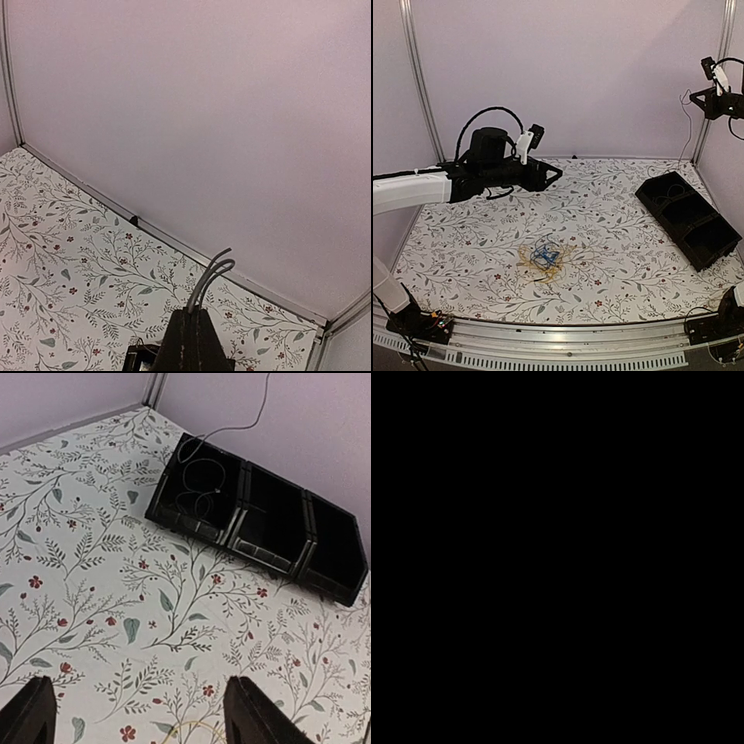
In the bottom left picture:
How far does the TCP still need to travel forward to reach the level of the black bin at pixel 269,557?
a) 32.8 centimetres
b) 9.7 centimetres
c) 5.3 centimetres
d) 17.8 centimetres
a) 32.8 centimetres
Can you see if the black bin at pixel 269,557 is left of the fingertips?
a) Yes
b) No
b) No
